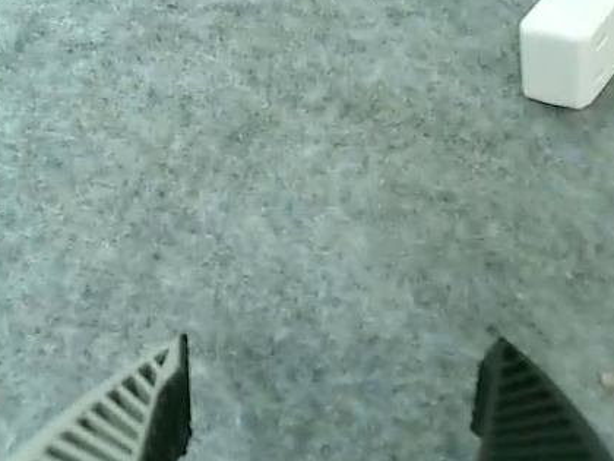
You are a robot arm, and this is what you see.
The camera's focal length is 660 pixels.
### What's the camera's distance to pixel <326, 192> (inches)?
~7.1 in.

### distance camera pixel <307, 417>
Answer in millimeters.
~165 mm.

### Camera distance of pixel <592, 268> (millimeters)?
~190 mm.

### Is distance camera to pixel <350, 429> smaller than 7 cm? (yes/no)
No.

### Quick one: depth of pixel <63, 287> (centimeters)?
~16.1 cm.

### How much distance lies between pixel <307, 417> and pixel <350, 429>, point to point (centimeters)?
~1.1 cm.

